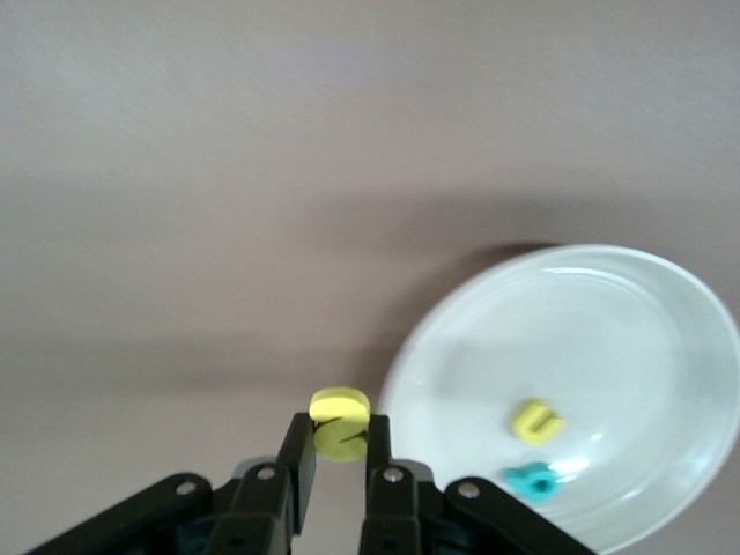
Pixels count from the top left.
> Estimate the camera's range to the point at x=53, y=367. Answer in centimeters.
The camera is 24.2 cm from the point at x=53, y=367.
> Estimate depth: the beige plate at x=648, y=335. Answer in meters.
Roughly 0.245 m from the viewpoint.
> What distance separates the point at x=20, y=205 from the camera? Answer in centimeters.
21.7 cm, roughly.
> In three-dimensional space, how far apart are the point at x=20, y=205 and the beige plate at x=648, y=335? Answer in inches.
About 13.1 in apart.
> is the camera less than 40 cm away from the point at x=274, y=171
yep
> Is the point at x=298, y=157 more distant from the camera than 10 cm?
yep
